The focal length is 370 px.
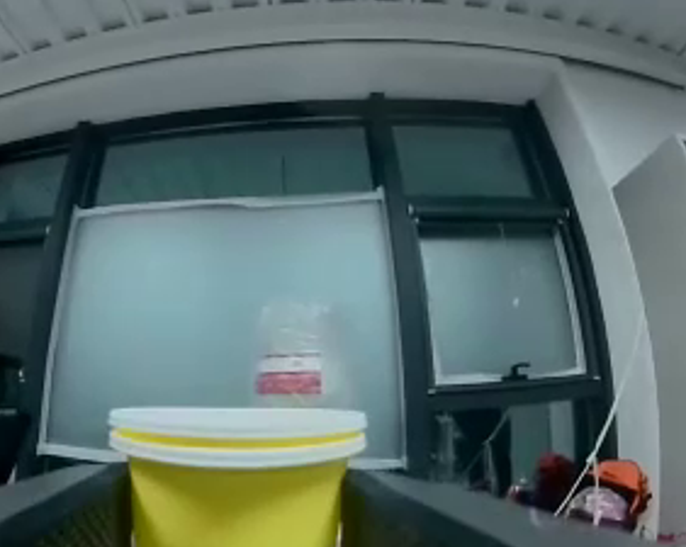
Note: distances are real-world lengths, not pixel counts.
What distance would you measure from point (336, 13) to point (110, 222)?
1.585 metres

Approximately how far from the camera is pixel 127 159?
1.872 metres

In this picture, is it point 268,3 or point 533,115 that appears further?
point 533,115

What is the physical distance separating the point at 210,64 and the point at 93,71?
66.2 cm

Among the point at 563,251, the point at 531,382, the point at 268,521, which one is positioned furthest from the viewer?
the point at 563,251

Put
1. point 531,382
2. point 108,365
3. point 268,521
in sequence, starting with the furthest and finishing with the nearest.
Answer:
point 531,382
point 108,365
point 268,521

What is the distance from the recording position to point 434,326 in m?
1.638

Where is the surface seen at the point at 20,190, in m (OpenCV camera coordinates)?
(-1.980, -0.568, 1.709)

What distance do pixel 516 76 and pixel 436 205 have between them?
3.074 feet

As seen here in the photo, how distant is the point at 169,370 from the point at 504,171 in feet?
6.730

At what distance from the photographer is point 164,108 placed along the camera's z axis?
181.2 cm

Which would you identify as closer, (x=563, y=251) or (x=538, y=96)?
(x=563, y=251)

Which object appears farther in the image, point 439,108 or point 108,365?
point 439,108

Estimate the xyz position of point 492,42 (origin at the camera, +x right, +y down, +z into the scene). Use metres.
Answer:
(0.831, -1.180, 1.792)

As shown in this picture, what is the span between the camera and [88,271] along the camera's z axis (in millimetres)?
1516

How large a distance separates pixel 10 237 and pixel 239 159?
1349 mm

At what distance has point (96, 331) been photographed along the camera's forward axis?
142.5 centimetres

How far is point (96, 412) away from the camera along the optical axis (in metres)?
1.310

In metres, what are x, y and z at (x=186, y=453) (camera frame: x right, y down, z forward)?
(-0.036, 0.044, 0.077)

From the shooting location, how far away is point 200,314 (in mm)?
1528

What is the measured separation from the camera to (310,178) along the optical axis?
6.375 ft

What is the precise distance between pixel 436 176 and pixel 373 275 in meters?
0.726

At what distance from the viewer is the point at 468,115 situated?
2093 mm
